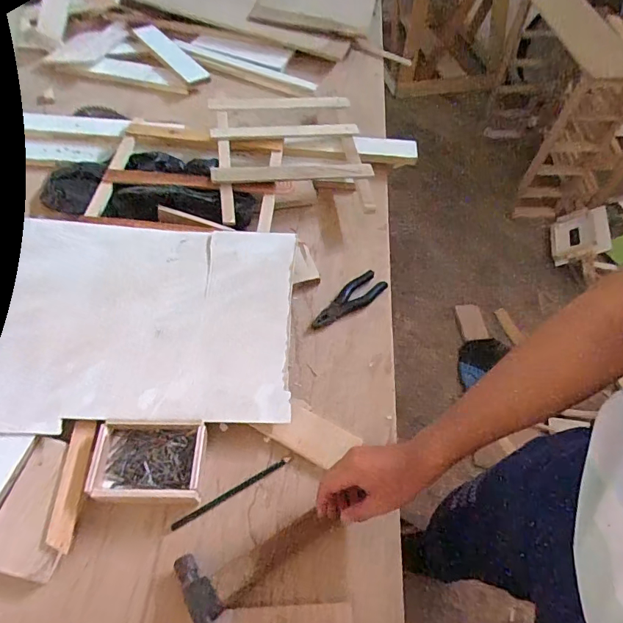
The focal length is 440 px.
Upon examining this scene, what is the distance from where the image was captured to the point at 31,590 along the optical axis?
0.526 metres

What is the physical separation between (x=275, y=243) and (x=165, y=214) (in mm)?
203

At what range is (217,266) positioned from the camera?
0.687 metres

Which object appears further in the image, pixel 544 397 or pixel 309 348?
pixel 309 348

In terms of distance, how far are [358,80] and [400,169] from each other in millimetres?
284

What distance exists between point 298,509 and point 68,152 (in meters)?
0.820

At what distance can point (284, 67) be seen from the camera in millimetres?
1101

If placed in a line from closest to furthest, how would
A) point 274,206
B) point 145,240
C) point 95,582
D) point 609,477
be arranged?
point 609,477 → point 95,582 → point 145,240 → point 274,206

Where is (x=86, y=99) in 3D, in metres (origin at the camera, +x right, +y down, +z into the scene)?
(-0.522, -0.492, 1.030)

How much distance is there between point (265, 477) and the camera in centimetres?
57.0

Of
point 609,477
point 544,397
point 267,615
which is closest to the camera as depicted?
point 609,477

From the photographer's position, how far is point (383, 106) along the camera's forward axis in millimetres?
1128

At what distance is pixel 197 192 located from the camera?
0.780 meters

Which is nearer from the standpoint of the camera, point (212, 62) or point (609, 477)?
point (609, 477)

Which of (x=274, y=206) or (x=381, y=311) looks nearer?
(x=381, y=311)

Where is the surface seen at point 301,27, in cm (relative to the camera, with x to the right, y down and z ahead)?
(-2.6, -73.5, 114.9)

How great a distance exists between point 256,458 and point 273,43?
104.2 cm

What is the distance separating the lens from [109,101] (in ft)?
3.431

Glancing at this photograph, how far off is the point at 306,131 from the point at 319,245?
24.1 cm

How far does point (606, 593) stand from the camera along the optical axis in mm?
307

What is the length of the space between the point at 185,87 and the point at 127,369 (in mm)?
721

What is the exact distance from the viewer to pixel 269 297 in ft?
2.195

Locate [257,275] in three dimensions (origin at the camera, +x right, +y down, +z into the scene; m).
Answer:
(-0.083, -0.056, 0.682)
